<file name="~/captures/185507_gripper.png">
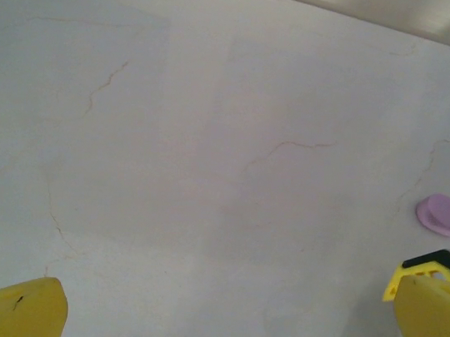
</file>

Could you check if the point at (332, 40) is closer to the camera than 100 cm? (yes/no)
yes
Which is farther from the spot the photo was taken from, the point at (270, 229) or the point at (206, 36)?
the point at (206, 36)
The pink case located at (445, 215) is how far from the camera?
37.0 cm
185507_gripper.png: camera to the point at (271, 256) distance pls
32.1 cm
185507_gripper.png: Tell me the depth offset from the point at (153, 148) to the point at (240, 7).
15.3 cm
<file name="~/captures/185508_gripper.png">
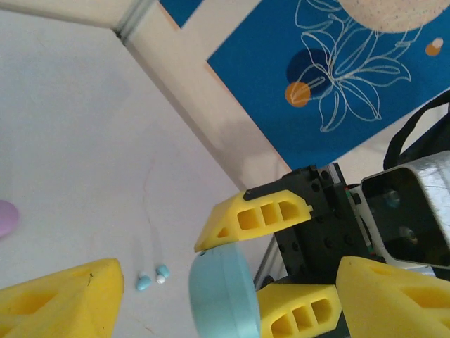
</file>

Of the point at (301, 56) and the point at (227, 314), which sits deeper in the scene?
the point at (301, 56)
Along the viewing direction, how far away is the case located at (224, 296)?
10.9 cm
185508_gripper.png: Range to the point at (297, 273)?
19.2 cm
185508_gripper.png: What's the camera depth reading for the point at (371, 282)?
7.5 cm
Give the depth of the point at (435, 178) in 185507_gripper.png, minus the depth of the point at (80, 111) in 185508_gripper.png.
-7.7 cm
